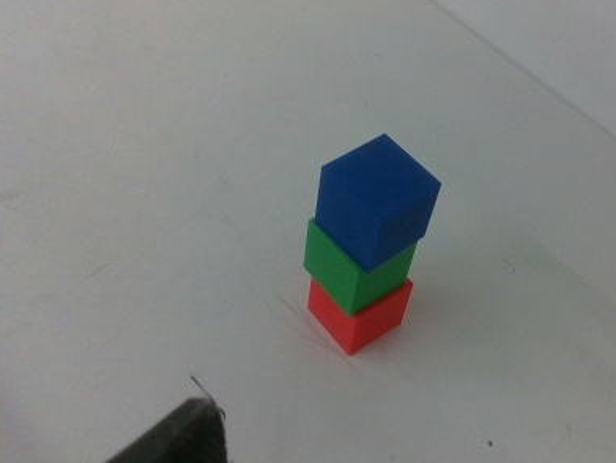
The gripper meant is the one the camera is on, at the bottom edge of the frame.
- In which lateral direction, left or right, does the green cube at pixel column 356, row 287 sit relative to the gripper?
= left
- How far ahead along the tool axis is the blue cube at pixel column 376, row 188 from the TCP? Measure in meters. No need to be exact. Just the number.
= 0.29
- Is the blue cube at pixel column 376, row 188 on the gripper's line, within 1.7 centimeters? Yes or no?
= no
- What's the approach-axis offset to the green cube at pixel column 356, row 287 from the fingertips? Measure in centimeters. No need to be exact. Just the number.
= 31
